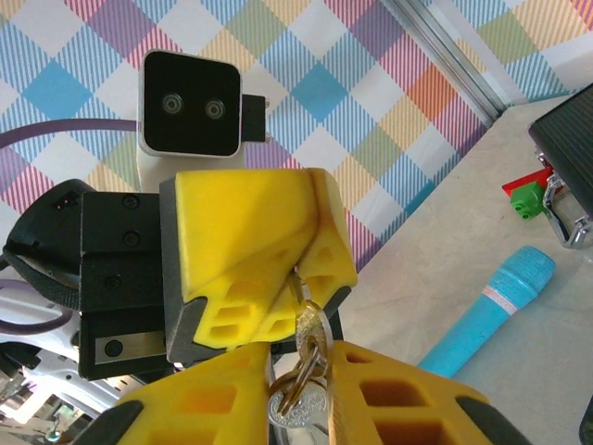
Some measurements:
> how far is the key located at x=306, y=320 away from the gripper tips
The fingertips are 14 millimeters from the key located at x=306, y=320.
